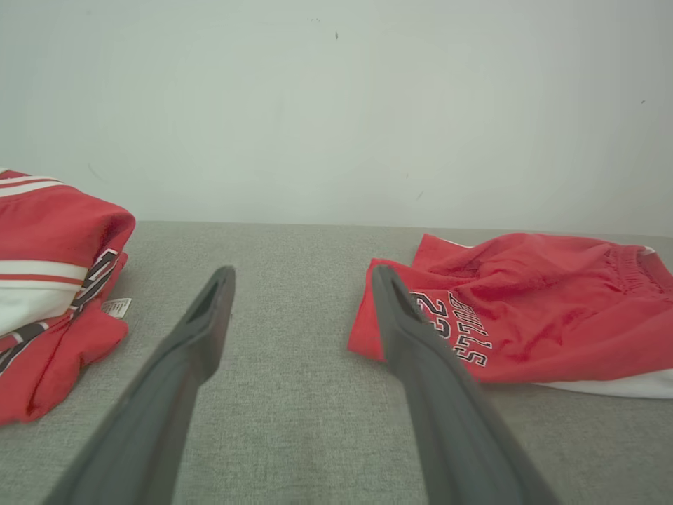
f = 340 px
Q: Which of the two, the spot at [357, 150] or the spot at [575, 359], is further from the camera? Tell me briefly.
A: The spot at [357, 150].
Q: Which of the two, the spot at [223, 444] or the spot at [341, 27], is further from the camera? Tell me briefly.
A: The spot at [341, 27].
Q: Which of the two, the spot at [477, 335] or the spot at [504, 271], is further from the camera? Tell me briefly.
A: The spot at [504, 271].
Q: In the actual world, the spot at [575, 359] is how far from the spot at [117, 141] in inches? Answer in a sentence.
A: I get 26 inches.
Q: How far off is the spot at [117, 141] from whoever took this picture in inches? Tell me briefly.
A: Depth: 21 inches.
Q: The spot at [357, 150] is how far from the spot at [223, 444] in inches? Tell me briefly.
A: About 20 inches apart.
